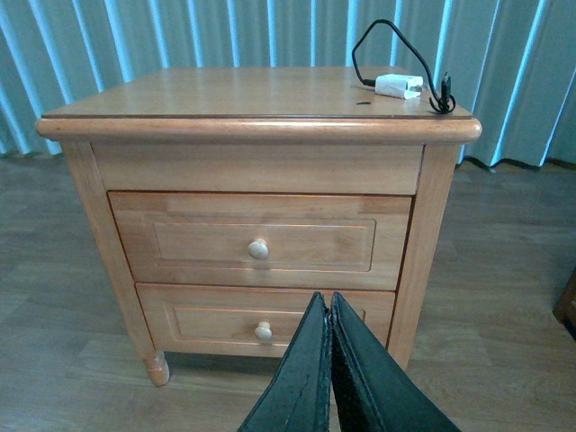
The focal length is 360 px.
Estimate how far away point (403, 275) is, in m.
0.474
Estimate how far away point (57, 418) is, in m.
0.607
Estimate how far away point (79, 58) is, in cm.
143.0
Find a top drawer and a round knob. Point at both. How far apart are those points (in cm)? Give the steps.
Top drawer: at (211, 166), depth: about 41.0 cm
Round knob: at (256, 247), depth: about 44.5 cm
Offset in the image plane: about 10.7 cm
Depth offset = 44.5 - 41.0 = 3.5 cm
Total distance = sqrt(offset in the image plane^2 + depth offset^2) = sqrt(10.7^2 + 3.5^2) = 11.3 cm
